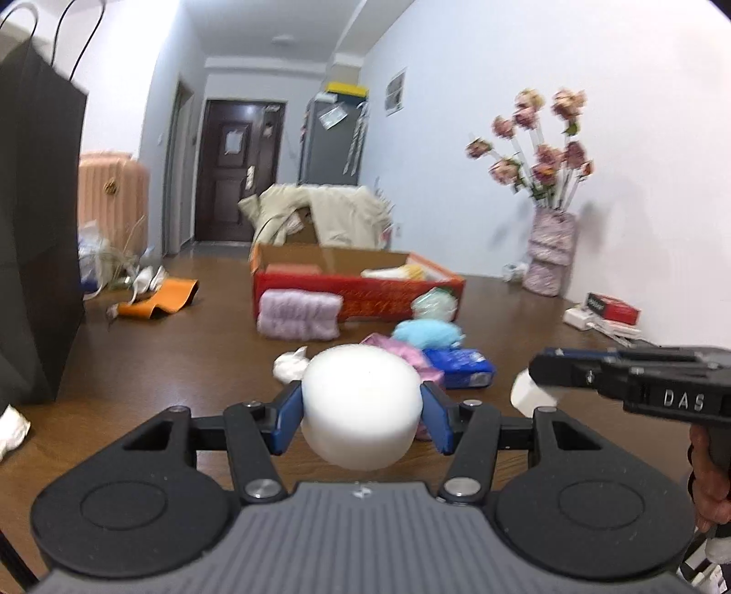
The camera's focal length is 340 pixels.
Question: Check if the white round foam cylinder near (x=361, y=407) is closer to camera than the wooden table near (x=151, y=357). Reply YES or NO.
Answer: YES

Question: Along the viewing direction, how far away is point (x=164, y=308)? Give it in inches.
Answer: Roughly 16.8 inches

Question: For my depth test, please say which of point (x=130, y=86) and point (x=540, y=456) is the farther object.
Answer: Point (x=130, y=86)

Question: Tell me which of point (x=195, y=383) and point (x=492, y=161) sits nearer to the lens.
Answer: Point (x=195, y=383)

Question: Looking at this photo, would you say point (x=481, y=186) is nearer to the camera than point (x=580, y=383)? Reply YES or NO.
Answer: NO

